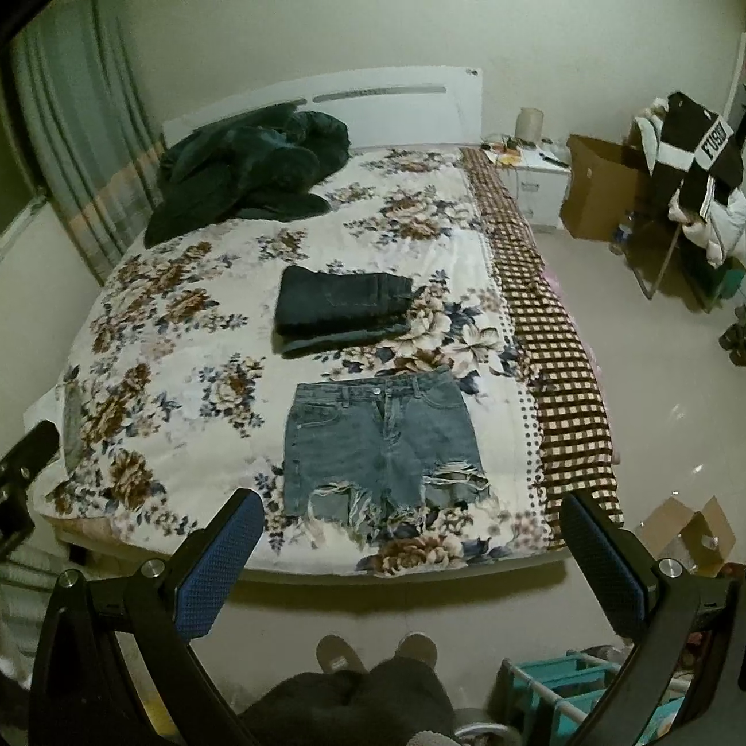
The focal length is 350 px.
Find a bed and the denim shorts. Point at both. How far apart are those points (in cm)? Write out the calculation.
Bed: pixel (195, 368), depth ≈ 87.7 cm
Denim shorts: pixel (381, 445), depth ≈ 75.2 cm
Difference across the image ≈ 58.1 cm
Depth difference = 87.7 - 75.2 = 12.5 cm
Total distance = √(difference across the image² + depth difference²) = √(58.1² + 12.5²) = 59.4 cm
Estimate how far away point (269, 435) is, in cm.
77.6
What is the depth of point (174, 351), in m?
0.912
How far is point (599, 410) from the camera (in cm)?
77.1
